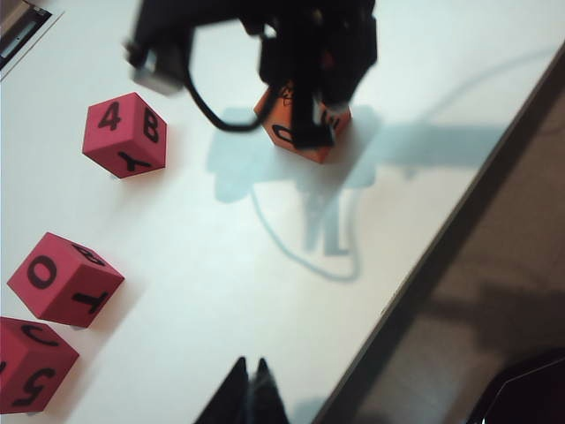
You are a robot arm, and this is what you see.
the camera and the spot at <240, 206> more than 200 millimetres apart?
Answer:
yes
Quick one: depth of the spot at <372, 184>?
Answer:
312 millimetres
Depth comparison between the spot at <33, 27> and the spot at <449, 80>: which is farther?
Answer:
the spot at <33, 27>
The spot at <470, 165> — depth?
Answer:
295 millimetres
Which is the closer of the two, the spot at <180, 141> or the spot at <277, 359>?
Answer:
the spot at <277, 359>
